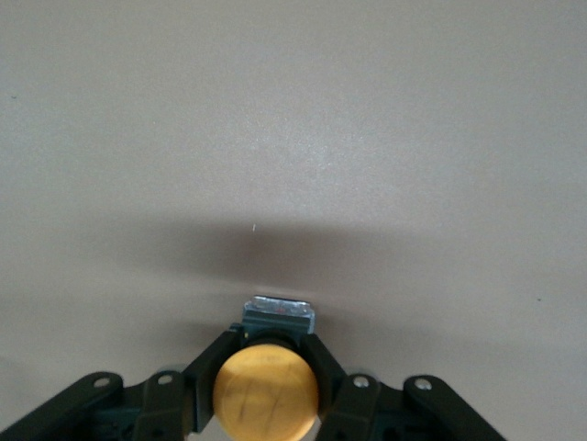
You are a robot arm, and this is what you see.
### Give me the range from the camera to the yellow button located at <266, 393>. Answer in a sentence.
Looking through the camera, the yellow button located at <266, 393> is about 4.9 inches away.

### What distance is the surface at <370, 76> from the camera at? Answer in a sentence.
The estimated depth of the surface at <370, 76> from the camera is 7.8 inches.

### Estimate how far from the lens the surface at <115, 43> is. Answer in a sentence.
The camera sees the surface at <115, 43> at a depth of 7.7 inches.

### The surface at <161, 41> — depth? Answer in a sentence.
Measured from the camera, the surface at <161, 41> is 7.7 inches away.

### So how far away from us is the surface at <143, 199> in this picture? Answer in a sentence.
The surface at <143, 199> appears at a camera distance of 7.9 inches.

